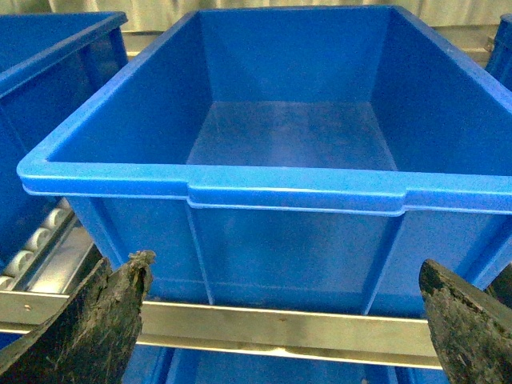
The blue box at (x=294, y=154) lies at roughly 50.8 centimetres from the camera.
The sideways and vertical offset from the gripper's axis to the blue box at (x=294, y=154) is 5.1 centimetres right and 12.7 centimetres down.
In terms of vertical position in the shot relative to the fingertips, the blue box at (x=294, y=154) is further up.
